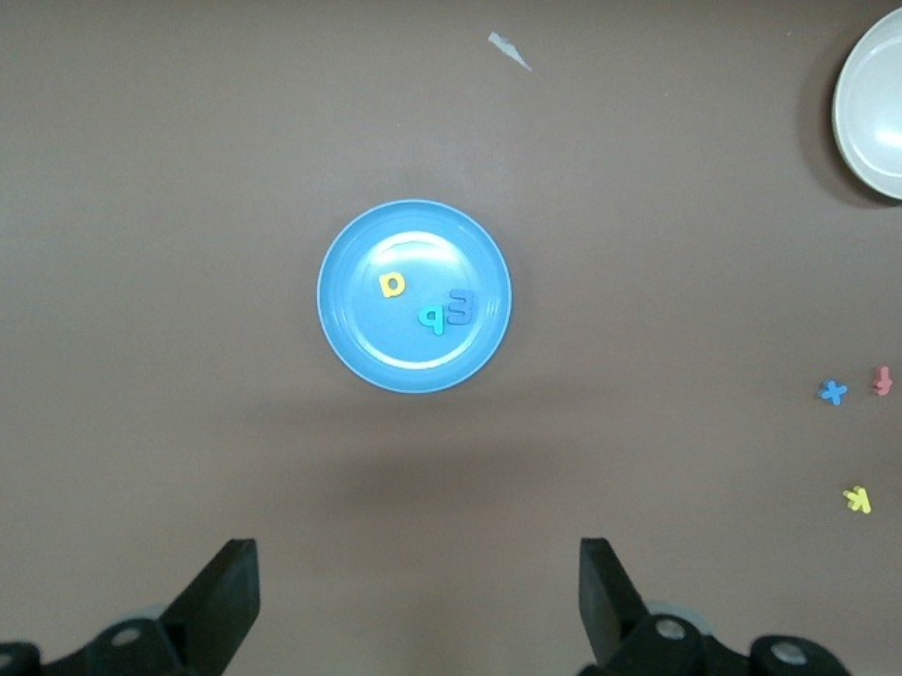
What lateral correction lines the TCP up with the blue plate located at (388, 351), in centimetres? left: 6.2 cm
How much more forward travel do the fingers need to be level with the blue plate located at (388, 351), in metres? 0.419 m
